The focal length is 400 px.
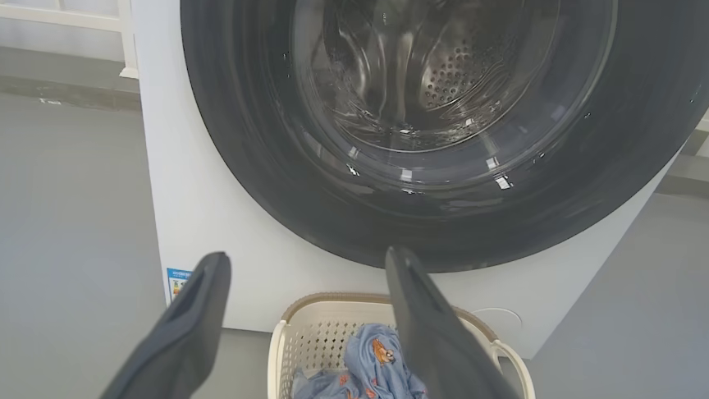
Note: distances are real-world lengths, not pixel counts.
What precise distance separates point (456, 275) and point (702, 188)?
130.1 centimetres

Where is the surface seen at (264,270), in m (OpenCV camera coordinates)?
(-0.118, 0.095, 0.529)

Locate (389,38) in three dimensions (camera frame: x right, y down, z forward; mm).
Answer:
(37, -169, 428)

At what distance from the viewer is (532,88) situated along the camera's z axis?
1.472ft

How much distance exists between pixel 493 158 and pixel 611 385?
1.574 ft

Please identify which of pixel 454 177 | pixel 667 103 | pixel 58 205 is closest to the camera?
pixel 667 103

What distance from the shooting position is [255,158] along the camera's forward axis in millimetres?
410

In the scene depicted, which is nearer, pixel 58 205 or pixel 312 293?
pixel 312 293

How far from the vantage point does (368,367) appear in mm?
476

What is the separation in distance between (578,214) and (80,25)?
1.364 meters

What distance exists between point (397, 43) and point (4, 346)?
64.8 cm

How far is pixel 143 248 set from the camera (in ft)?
2.354

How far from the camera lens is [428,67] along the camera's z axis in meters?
0.452

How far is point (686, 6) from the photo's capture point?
34.0cm

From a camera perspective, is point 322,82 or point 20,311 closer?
point 322,82

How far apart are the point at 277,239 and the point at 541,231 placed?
300 mm

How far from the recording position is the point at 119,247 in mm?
706

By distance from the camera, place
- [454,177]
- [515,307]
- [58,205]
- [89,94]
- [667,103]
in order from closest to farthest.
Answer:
[667,103] → [454,177] → [515,307] → [58,205] → [89,94]

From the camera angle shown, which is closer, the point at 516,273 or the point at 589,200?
the point at 589,200

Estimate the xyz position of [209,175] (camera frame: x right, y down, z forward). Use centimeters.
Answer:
(-16.3, -2.6, 44.7)

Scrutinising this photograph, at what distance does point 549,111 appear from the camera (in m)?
0.448

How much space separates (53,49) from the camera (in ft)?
4.030

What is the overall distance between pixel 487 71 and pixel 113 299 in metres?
0.626
